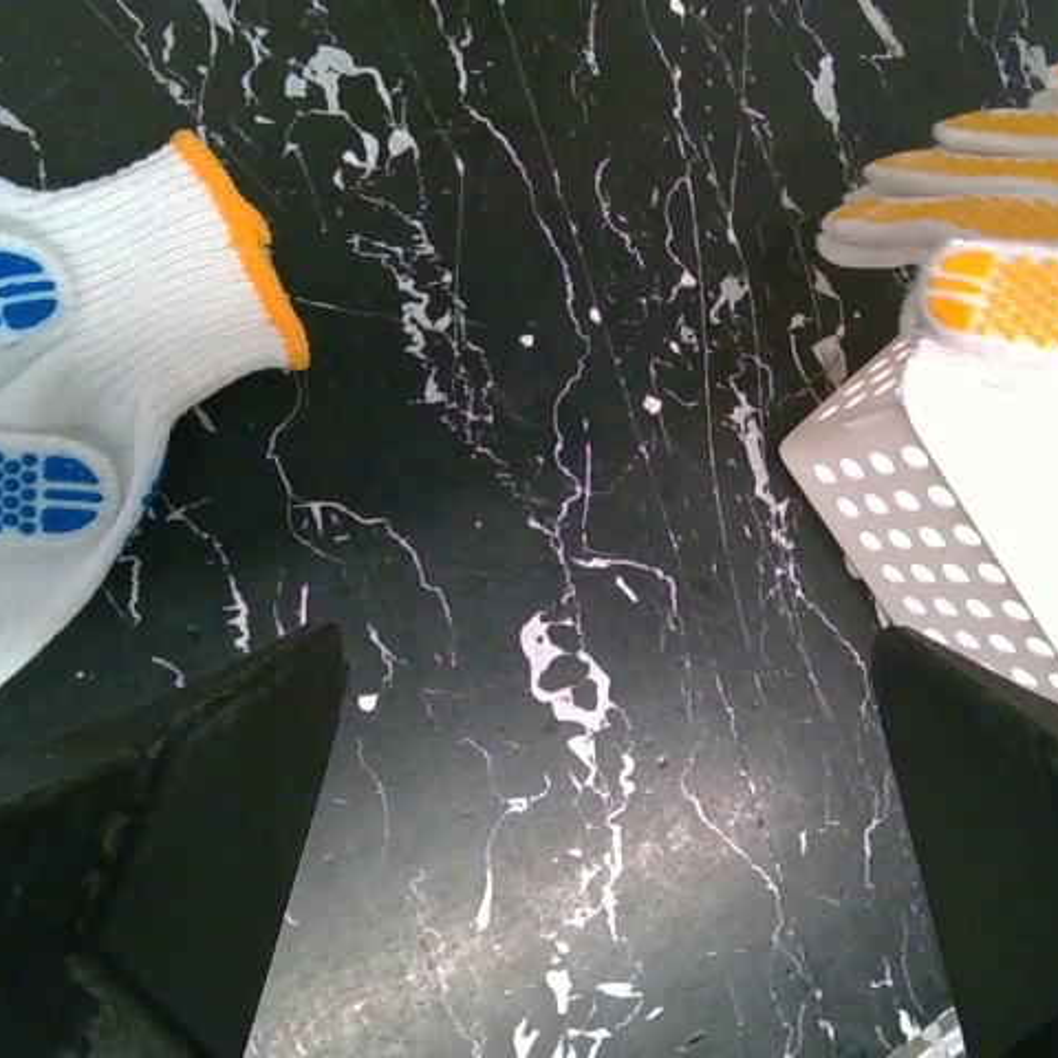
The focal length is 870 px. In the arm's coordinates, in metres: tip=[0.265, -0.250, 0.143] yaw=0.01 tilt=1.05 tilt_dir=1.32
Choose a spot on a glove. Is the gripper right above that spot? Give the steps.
Glove: pixel (91, 309)
Where the gripper would land: (436, 643)
Error right in the picture ≈ -0.098 m
Error up in the picture ≈ 0.088 m
Picture right, in the arm's axes = (cos(yaw), sin(yaw)) = (cos(0.01), sin(0.01)) = (1.000, 0.010)
Picture up, in the arm's axes = (-sin(yaw), cos(yaw)) = (-0.010, 1.000)
Move = error right * picture right + error up * picture up = -0.098 * (1.000, 0.010) + 0.088 * (-0.010, 1.000) = (-0.099, 0.087) m
Target = tip + move = (0.265, -0.250) + (-0.099, 0.087) = (0.166, -0.163) m
Length of the move = sqrt((-0.099)^2 + 0.087^2) = 0.132 m
Lined up (within 0.02 m)? 0.132 >= 0.02, so no
